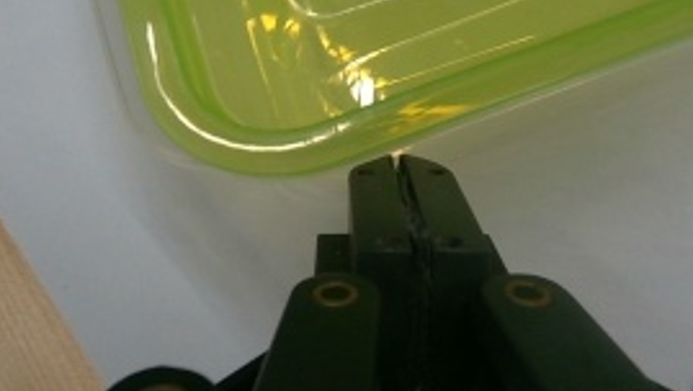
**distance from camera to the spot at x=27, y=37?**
about 15.6 cm

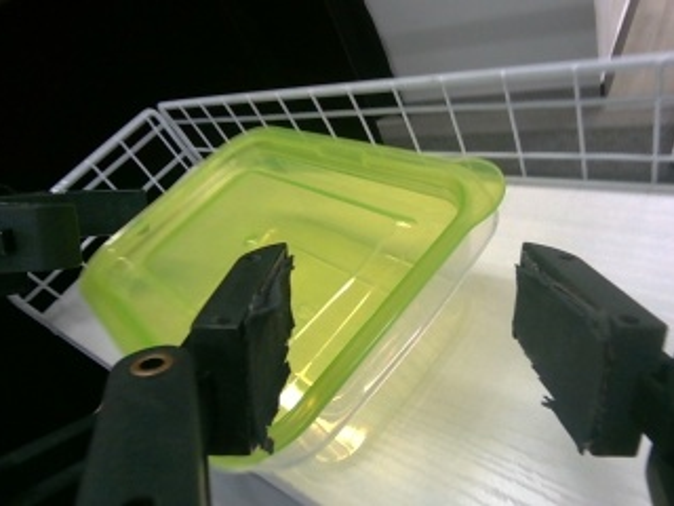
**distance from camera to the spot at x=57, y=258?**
about 17.1 cm

